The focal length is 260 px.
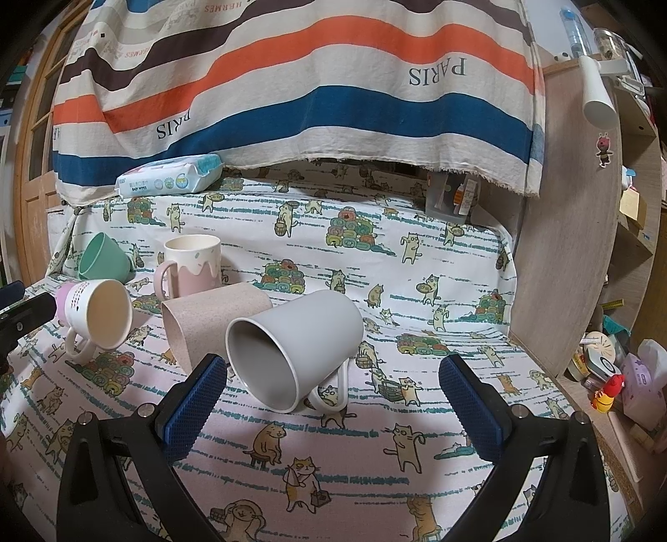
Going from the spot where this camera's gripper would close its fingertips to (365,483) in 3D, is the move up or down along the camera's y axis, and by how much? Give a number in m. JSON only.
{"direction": "down", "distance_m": 0.105}

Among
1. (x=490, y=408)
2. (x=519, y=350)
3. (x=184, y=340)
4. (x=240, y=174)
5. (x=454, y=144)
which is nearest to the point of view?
(x=490, y=408)

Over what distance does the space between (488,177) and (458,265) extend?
163 millimetres

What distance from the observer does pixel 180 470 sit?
4.69 inches

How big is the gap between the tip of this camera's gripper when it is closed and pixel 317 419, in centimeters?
10.2

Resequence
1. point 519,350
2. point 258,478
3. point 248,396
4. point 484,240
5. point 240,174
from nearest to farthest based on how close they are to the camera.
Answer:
point 258,478 < point 248,396 < point 519,350 < point 484,240 < point 240,174

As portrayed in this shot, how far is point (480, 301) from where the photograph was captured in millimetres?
425

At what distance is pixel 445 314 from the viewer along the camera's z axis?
42.1 cm

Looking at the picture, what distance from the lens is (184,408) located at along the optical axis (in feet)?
0.218

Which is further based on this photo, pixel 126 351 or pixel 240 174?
pixel 240 174

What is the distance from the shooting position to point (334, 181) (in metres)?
0.504

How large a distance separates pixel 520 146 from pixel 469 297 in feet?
0.927

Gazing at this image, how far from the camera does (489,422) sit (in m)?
0.061

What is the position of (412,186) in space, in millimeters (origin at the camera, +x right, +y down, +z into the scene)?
(169, -203, 506)

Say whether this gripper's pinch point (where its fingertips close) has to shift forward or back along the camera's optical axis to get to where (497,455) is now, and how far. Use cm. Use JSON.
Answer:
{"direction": "back", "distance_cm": 7.7}

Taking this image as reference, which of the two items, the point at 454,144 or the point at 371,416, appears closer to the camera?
the point at 371,416

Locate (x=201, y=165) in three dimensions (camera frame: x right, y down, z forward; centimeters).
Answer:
(-23.0, -20.2, 36.9)

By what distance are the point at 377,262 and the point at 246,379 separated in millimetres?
268

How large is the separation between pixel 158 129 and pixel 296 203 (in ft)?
1.253

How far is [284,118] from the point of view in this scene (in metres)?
0.349

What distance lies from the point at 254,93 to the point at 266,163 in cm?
13.3

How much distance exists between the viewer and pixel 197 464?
129mm

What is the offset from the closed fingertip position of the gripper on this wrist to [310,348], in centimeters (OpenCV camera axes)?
(-1.8, 1.4, 5.7)

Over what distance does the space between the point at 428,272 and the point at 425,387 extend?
21.8cm

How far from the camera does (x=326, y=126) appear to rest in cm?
30.5

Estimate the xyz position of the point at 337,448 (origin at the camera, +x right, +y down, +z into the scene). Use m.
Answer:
(0.002, 0.127, 0.166)

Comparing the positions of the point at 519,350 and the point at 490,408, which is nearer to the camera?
the point at 490,408
